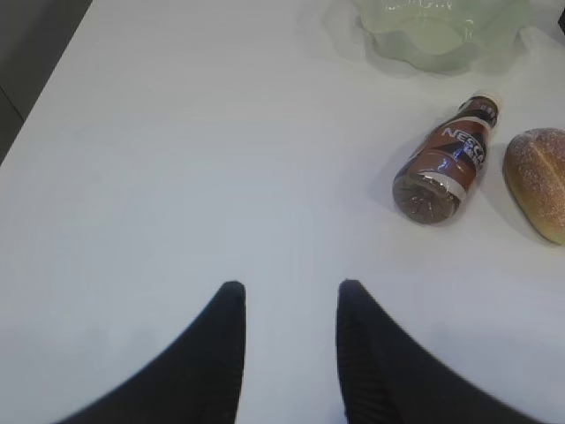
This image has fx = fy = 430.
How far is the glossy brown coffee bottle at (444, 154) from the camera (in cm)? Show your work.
Actual size ~ 5.5 cm
Edge pixels: (425, 139), (477, 179)
Apparent size = sqrt((477 - 425)**2 + (179 - 139)**2) = 66 px
Depth = focal length * actual size / apparent size = 430 * 5.5 / 66 = 35.8 cm
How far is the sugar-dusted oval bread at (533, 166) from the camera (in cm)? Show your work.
Actual size ~ 9.0 cm
Edge pixels: (533, 129), (533, 227)
Apparent size = 227 - 129 = 98 px
Depth = focal length * actual size / apparent size = 430 * 9.0 / 98 = 39.5 cm
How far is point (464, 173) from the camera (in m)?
0.366
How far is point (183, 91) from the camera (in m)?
0.506
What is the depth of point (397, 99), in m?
0.496
